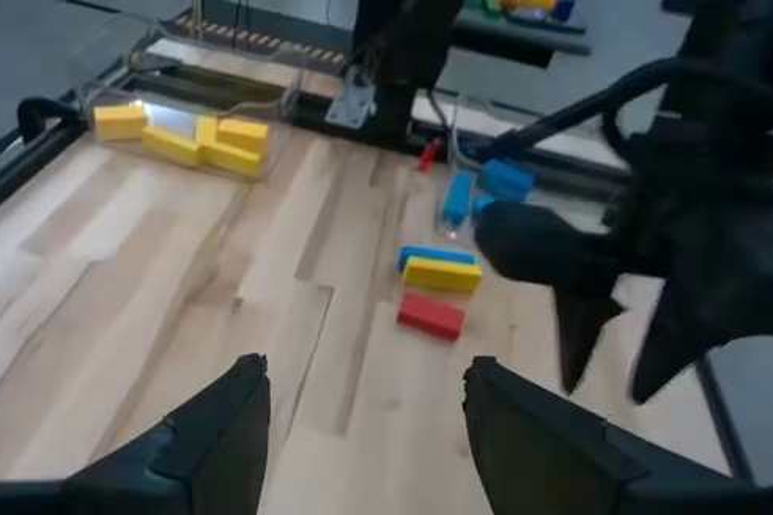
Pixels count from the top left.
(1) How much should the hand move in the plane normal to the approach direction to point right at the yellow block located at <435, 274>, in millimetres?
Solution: 103 to the right / 108 down
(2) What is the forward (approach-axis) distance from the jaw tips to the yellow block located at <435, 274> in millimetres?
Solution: 395
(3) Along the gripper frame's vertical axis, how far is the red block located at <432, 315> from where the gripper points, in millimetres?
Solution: 134 down
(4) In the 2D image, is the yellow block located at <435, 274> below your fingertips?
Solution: no
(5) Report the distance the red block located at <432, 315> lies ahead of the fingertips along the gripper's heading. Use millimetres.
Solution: 349
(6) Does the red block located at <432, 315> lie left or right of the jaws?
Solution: right
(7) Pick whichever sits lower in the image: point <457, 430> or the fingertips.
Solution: point <457, 430>
